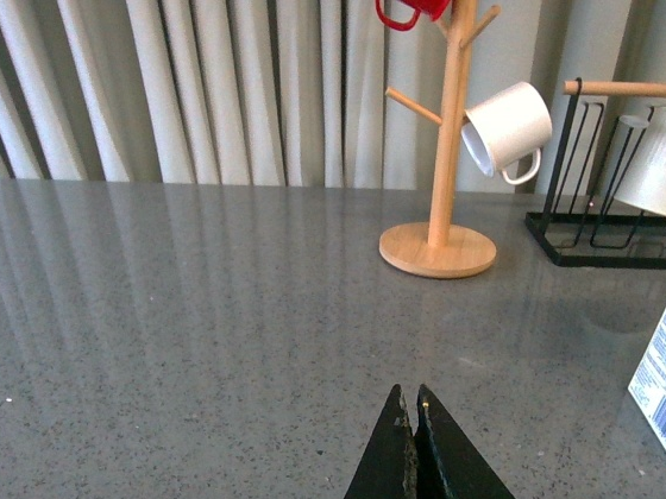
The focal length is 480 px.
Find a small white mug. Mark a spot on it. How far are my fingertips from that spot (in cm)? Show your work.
Where the fingertips would meet: pixel (399, 392), depth ≈ 10.2 cm
Small white mug: pixel (507, 130), depth ≈ 44.0 cm
Forward = object depth - fingertip depth = 44.0 - 10.2 = 33.8 cm
Right of the fingertips ≈ 13.0 cm
Down from the fingertips ≈ -17.3 cm
Total distance = √(forward² + right² + down²) = √(33.8² + 13.0² + (-17.3)²) = 40.1 cm
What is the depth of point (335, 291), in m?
0.453
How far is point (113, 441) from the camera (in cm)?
28.0
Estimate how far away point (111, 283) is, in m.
0.456
